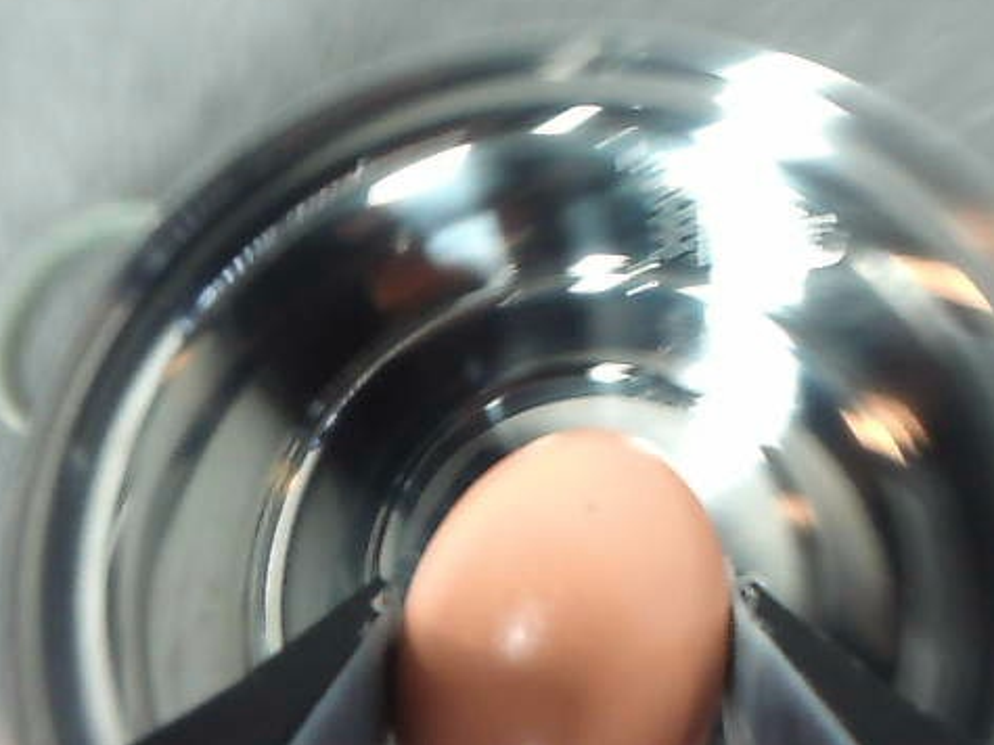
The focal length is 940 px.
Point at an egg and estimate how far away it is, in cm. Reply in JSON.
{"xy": [566, 651], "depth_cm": 10.4}
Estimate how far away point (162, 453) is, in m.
0.229
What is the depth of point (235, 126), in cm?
40.7
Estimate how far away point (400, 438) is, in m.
0.295
